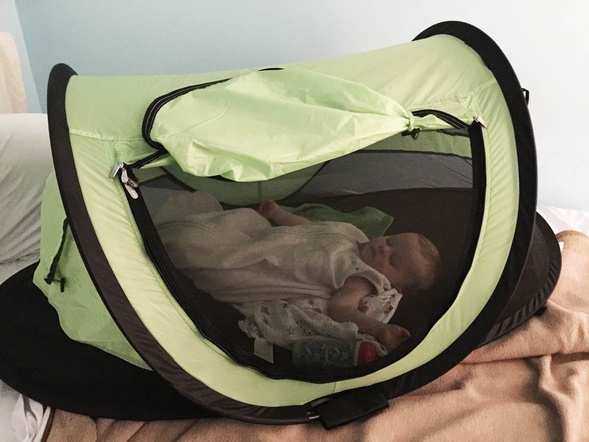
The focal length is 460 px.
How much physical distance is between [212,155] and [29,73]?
1.17m

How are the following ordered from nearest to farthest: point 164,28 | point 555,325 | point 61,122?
point 61,122 < point 555,325 < point 164,28

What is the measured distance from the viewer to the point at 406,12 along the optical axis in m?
1.34

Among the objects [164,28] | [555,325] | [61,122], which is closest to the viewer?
[61,122]

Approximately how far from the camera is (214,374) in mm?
843

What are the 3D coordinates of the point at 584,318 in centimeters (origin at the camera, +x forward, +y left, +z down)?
(99, -63, 21)

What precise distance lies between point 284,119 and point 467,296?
0.47 metres

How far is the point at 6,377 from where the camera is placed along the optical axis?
0.90m

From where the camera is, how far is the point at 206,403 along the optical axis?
32.5 inches

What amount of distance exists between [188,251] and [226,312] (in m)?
0.13

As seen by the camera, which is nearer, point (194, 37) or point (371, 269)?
point (371, 269)

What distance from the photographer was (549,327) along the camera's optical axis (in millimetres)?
998

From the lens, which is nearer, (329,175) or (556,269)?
(329,175)

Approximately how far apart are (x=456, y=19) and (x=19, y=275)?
139 centimetres

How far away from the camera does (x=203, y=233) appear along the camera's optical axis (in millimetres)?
790

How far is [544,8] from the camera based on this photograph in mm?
1316

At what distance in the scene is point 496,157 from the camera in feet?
2.67

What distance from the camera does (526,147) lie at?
0.79 m

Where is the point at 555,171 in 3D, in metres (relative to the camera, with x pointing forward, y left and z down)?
(1.55, -0.88, -0.17)

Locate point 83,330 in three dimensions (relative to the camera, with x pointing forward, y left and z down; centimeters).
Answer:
(93, 43, 22)

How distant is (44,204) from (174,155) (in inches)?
17.9

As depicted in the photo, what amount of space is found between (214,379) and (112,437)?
8.2 inches
